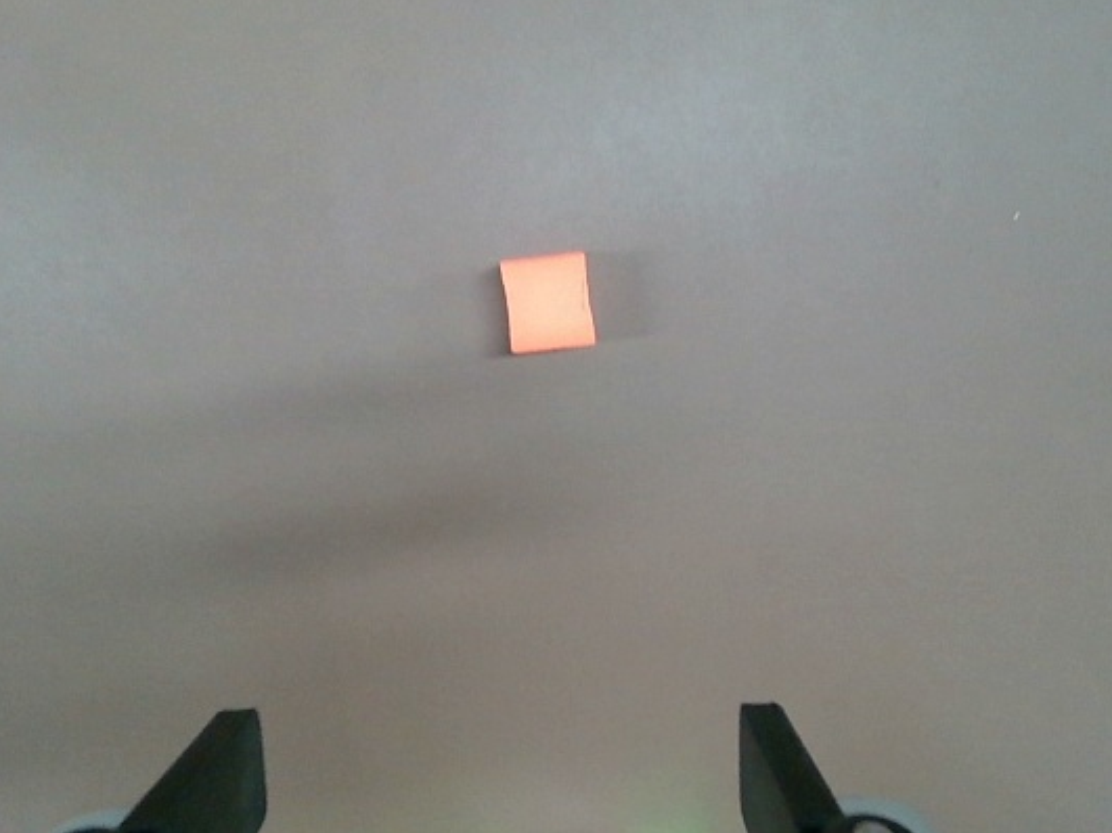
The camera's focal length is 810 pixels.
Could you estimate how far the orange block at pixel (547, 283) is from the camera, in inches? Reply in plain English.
The orange block at pixel (547, 283) sits 22.5 in from the camera.
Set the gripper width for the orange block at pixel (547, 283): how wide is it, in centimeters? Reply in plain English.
The orange block at pixel (547, 283) has a width of 5.6 cm.
